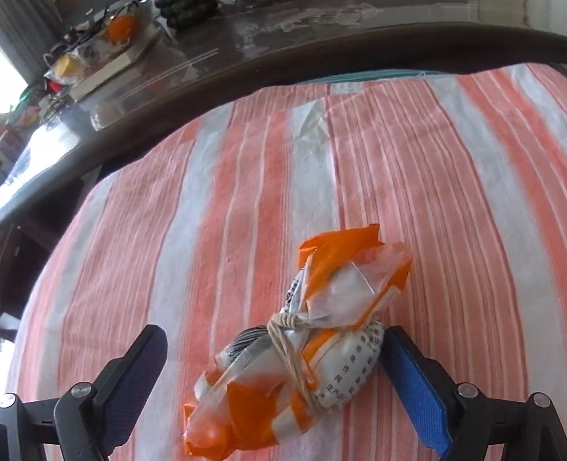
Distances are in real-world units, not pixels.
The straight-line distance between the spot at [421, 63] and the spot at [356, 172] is 14.6 cm.
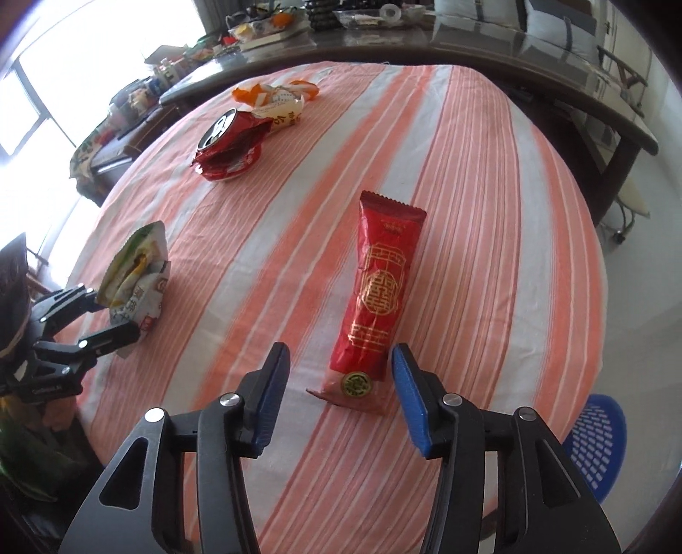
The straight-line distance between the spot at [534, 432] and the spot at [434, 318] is 9.2 cm.
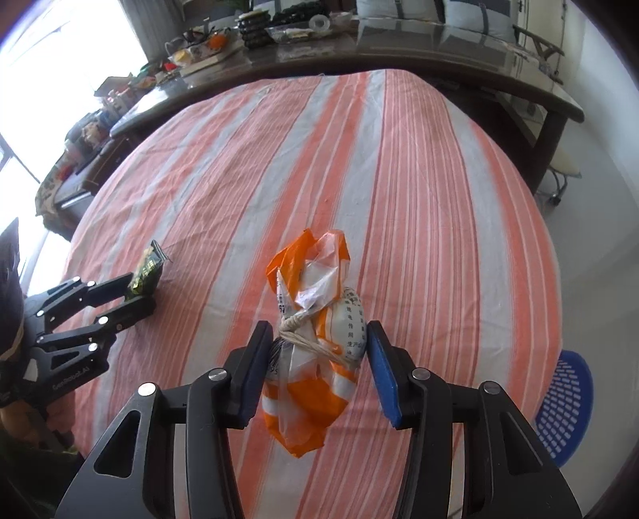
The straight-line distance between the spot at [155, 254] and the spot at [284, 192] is 12.8 cm.
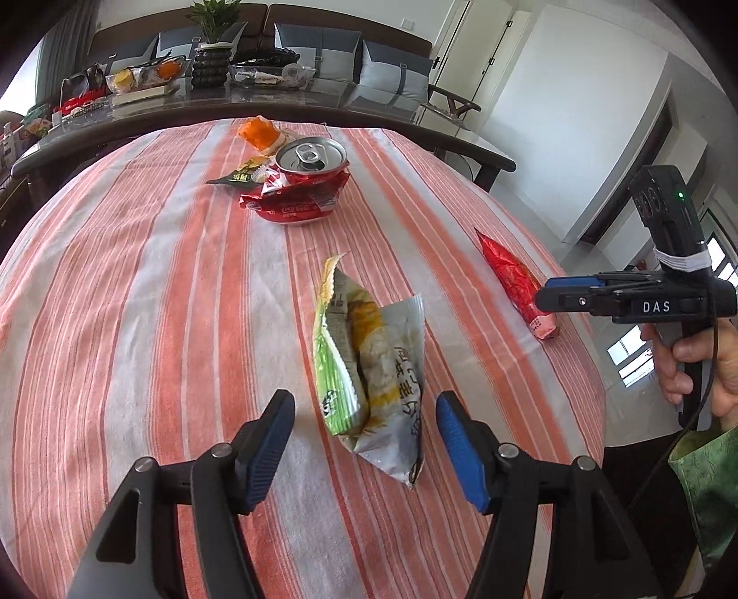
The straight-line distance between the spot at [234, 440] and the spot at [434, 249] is 22.4 cm.
